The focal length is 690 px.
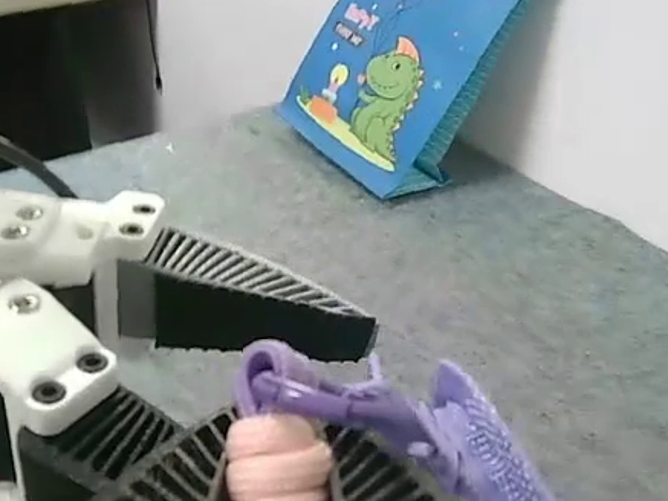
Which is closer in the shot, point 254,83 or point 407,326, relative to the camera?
point 407,326

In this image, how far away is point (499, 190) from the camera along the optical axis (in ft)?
2.08

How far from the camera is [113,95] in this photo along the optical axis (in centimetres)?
148.2

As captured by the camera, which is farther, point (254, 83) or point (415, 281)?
point (254, 83)

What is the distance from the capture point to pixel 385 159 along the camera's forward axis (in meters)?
0.61

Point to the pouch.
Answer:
(502,474)

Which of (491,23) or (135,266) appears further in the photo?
(491,23)

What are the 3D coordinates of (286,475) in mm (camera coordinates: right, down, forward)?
(-7, 34, 104)

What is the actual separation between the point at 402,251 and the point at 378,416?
435 millimetres

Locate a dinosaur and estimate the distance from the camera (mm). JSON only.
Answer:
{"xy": [389, 96], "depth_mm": 625}

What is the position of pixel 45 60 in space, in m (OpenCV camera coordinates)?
(-0.540, -0.355, 1.306)

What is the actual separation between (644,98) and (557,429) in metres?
0.28

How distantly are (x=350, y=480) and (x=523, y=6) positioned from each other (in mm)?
537

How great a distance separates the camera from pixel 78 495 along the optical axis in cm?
12.1

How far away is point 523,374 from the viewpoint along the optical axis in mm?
444

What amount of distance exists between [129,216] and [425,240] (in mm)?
409

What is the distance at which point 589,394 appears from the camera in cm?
43.0

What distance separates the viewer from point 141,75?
4.397 ft

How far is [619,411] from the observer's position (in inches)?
16.45
